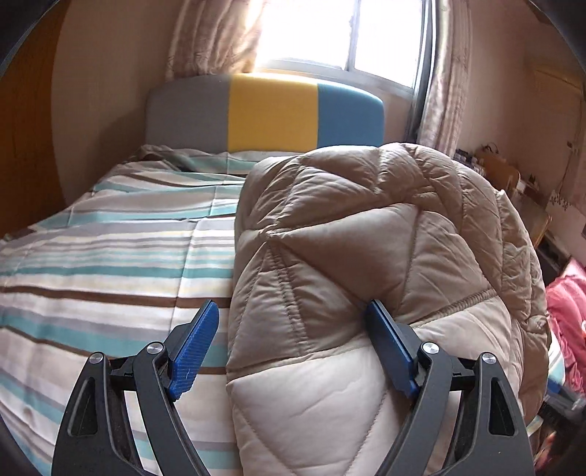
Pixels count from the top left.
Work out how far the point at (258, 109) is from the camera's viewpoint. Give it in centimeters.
around 78.1 centimeters
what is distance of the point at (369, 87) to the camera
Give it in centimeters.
around 105.9 centimeters
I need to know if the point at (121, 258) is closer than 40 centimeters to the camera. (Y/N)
Y
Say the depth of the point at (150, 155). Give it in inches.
around 27.0 inches
